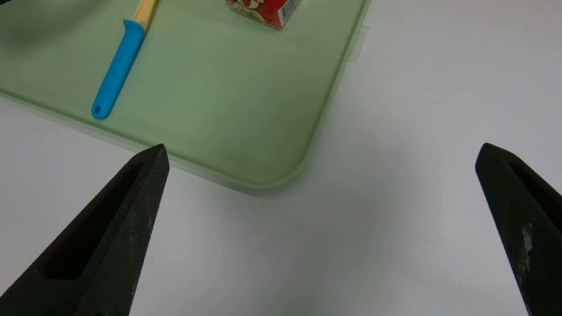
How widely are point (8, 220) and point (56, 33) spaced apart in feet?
0.509

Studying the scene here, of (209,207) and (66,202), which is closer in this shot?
(209,207)

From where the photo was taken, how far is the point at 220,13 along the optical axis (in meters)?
0.312

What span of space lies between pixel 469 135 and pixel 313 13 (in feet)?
0.458

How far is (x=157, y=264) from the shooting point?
269mm

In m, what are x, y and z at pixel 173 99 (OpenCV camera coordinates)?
(-0.079, -0.043, 0.299)

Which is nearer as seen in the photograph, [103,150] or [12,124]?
[103,150]

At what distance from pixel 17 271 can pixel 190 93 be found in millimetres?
178

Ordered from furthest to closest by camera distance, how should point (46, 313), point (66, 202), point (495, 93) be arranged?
point (66, 202)
point (495, 93)
point (46, 313)

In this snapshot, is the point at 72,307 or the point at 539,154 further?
the point at 539,154

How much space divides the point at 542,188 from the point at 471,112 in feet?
0.604

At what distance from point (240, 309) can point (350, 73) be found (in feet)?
0.573

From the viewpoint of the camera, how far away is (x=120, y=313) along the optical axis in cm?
8.5

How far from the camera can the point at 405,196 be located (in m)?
0.253

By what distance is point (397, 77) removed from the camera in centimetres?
27.6

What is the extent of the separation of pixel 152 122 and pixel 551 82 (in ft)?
0.894

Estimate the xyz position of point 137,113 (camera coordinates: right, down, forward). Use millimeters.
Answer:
(-106, -33, 301)

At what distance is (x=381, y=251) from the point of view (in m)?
0.246

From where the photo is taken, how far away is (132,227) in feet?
0.300

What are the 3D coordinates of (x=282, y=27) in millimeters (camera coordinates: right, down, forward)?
(1, -95, 297)

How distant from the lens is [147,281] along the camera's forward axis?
26.7 cm

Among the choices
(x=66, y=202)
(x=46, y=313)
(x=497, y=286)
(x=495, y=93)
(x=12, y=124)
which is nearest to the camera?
(x=46, y=313)

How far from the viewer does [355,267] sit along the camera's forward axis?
9.69 inches
